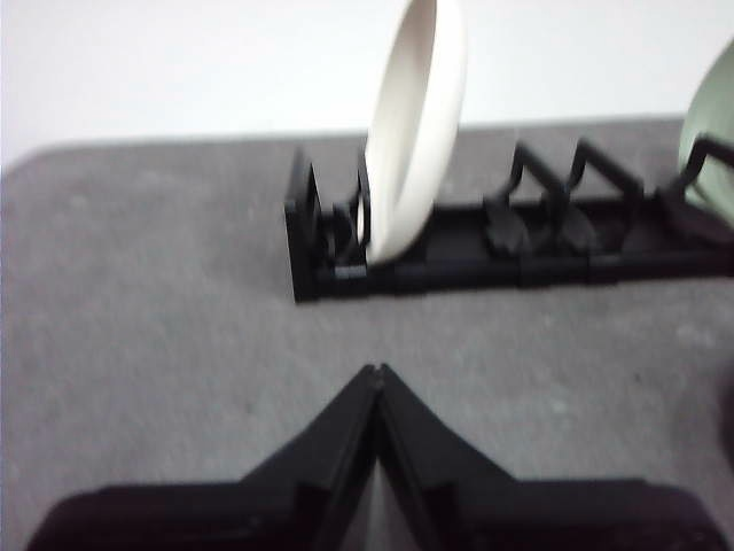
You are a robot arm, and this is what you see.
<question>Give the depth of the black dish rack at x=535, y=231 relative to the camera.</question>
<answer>Depth: 43.6 cm.</answer>
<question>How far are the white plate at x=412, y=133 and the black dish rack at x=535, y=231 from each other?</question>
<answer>I get 13.3 cm.</answer>
